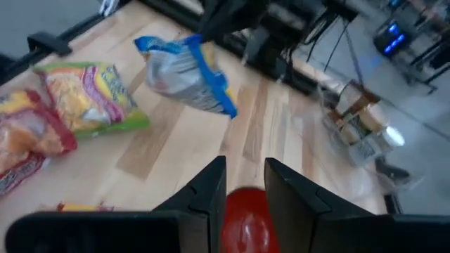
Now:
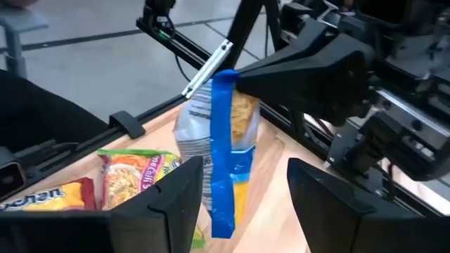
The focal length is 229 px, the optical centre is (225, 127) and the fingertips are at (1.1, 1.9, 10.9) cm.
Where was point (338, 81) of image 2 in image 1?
out of view
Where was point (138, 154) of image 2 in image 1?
[72, 65]
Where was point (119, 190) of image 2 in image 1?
[65, 92]
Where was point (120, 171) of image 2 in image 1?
[60, 79]
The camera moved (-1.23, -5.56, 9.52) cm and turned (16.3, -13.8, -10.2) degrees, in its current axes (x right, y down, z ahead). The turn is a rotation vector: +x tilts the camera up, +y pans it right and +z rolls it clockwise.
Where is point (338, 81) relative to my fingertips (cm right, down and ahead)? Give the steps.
Same point in image 1: out of view, so can't triangulate
Depth ≈ 15.3 cm
Right of the camera = (x − centre x) × depth / focal length = (338 − 225) × 15.3 / 229 = 7.5 cm
Down from the camera = (y − centre y) × depth / focal length = (81 − 127) × 15.3 / 229 = -3.1 cm
Offset = (right, down, depth) − fingertips = (7.5, -3.1, 15.3) − (1.1, 1.9, 10.9) = (6.4, -5.0, 4.4) cm
Between the fingers? no
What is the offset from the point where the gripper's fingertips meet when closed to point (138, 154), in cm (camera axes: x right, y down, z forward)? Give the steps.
Same point in image 1: (72, 65)
Lens distortion: small
Corrected for the turn = (72, 65) rotated by (-16.3, 13.8, 10.2) degrees = (152, 117)
Disparity in y = 117 − 154 = -37 px
Pixels from centre = 117 − 127 = -10 px
Depth = (focal length × move down − pixels from centre × move ahead) / disparity = (229 × (-5.56) − (-10) × 9.52) / (-37) = (-1273.24 − (-95.2)) / (-37) = -1178.04 / (-37) = 31.8 cm
Right of the camera = (x − centre x) × depth / focal length = (138 − 225) × 31.8 / 229 = -12.1 cm
Down from the camera = (y − centre y) × depth / focal length = (154 − 127) × 31.8 / 229 = 3.7 cm
Offset = (right, down, depth) − fingertips = (-12.1, 3.7, 31.8) − (1.1, 1.9, 10.9) = (-13.2, 1.8, 20.9) cm
Between the fingers? no
